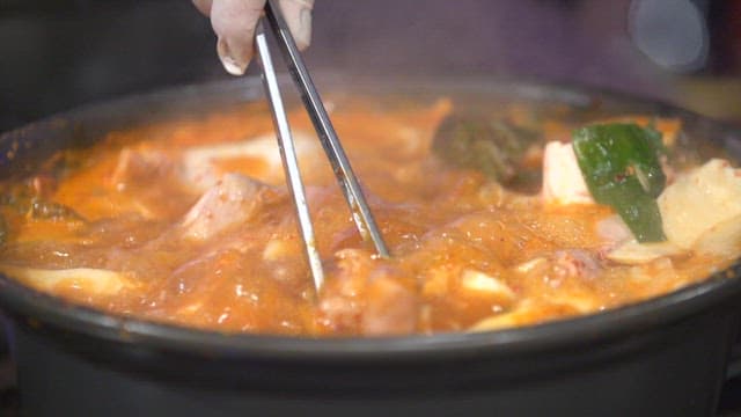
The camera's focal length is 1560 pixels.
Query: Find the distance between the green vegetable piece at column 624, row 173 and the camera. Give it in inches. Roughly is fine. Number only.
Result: 29
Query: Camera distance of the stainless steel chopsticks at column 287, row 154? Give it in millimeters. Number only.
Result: 649
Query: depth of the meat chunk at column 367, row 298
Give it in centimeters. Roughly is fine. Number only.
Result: 60
